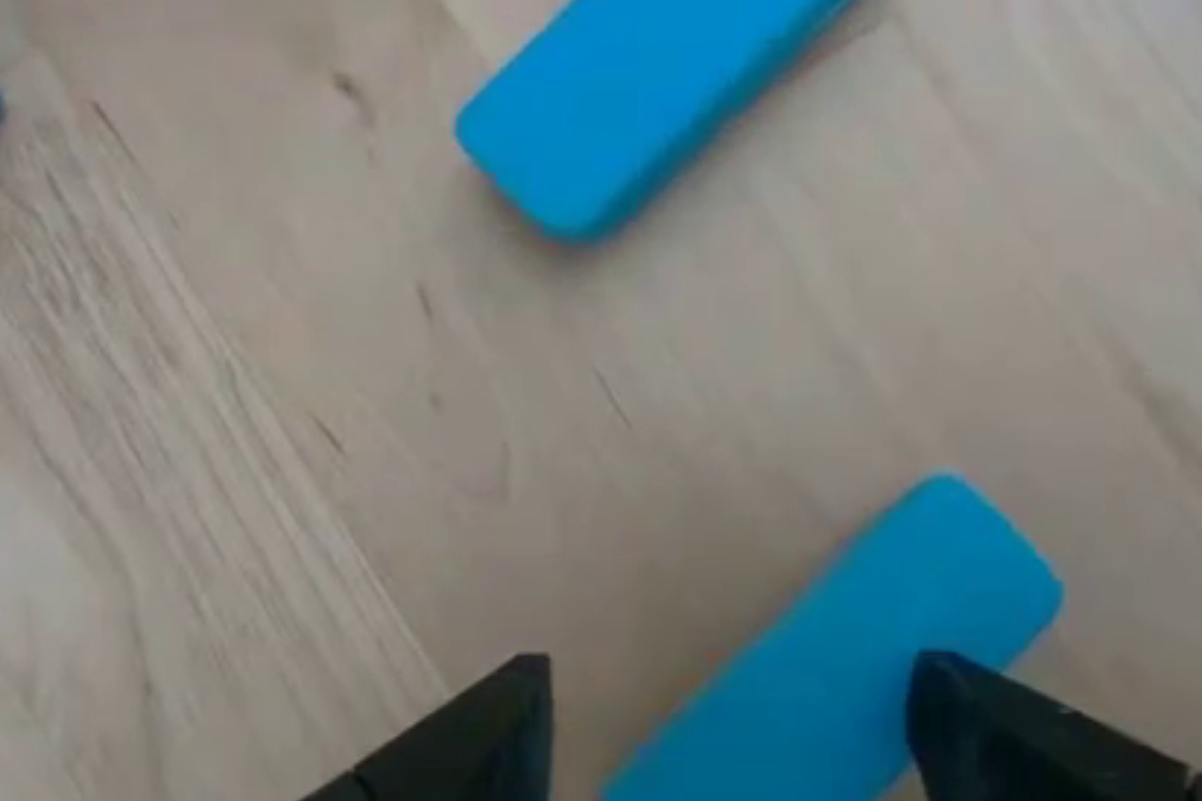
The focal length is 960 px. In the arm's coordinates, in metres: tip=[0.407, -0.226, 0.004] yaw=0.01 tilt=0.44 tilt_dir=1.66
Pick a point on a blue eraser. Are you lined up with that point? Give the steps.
Blue eraser: pixel (776, 755)
Spot straight below the gripper: (735, 691)
Gap right in the picture ≈ 0.004 m
Gap up in the picture ≈ -0.007 m
Picture right, in the arm's axes = (cos(yaw), sin(yaw)) = (cos(0.01), sin(0.01)) = (1.000, 0.010)
Picture up, in the arm's axes = (-sin(yaw), cos(yaw)) = (-0.010, 1.000)
Move = gap right × picture right + gap up × picture up = 0.004 × (1.000, 0.010) + (-0.007) × (-0.010, 1.000) = (0.004, -0.007) m
Target = tip + move = (0.407, -0.226) + (0.004, -0.007) = (0.411, -0.233) m
Length of the move = √(0.004² + (-0.007)²) = 0.008 m
Lined up (within 0.02 m)? 0.008 < 0.02, so yes
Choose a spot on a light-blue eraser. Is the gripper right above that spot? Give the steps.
Light-blue eraser: pixel (641, 68)
Spot straight below the gripper: (735, 691)
Gap right in the picture ≈ -0.010 m
Gap up in the picture ≈ 0.068 m
Picture right, in the arm's axes = (cos(yaw), sin(yaw)) = (cos(0.01), sin(0.01)) = (1.000, 0.010)
Picture up, in the arm's axes = (-sin(yaw), cos(yaw)) = (-0.010, 1.000)
Move = gap right × picture right + gap up × picture up = -0.010 × (1.000, 0.010) + 0.068 × (-0.010, 1.000) = (-0.011, 0.068) m
Target = tip + move = (0.407, -0.226) + (-0.011, 0.068) = (0.396, -0.158) m
Length of the move = √((-0.011)² + 0.068²) = 0.069 m
Lined up (within 0.02 m)? 0.069 ≥ 0.02, so no
